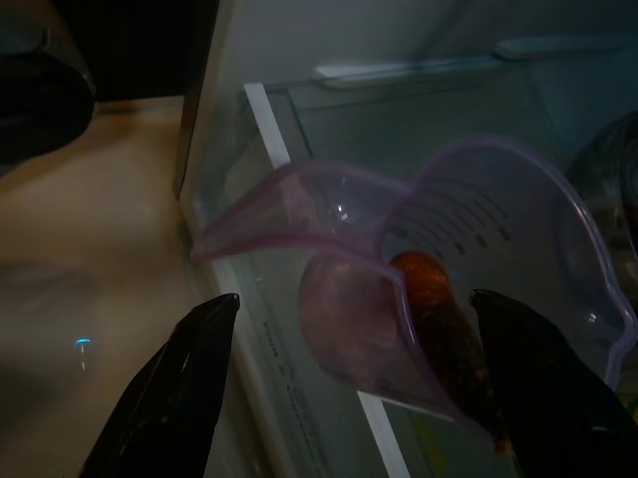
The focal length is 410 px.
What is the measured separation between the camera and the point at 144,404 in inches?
2.76

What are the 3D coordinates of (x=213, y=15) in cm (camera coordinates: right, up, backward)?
(-4.7, 9.9, -18.1)

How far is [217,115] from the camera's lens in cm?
25.4

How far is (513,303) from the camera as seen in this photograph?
10.0 cm

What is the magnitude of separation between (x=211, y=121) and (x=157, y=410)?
0.735 ft

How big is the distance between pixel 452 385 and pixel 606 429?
5.0 cm

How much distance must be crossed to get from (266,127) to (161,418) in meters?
0.186

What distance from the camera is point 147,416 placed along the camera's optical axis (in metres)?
0.068

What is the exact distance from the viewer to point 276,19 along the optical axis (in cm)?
18.4

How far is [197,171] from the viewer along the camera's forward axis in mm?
350

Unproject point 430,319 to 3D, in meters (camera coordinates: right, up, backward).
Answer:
(0.036, -0.028, -0.124)

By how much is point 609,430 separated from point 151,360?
8.4 centimetres

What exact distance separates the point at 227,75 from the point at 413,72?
124 millimetres

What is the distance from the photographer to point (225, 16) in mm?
177

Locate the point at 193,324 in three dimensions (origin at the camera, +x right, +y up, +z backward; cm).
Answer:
(-2.7, -2.1, -8.9)

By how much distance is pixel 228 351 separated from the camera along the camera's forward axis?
0.351 feet

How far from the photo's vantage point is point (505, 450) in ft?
0.319
